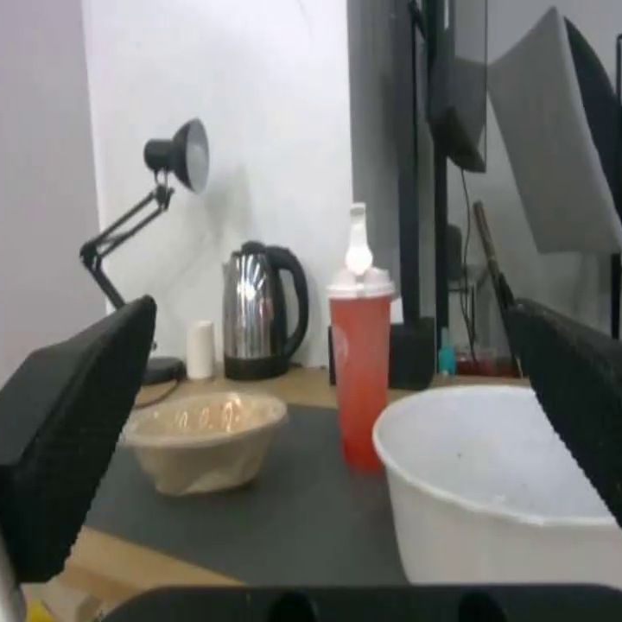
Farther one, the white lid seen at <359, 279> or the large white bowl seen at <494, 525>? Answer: white lid
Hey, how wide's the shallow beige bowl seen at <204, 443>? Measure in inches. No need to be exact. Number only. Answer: 6
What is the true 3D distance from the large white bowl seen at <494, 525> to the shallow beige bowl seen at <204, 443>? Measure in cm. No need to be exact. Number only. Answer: 30
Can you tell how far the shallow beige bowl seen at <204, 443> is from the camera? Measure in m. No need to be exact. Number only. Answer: 0.45
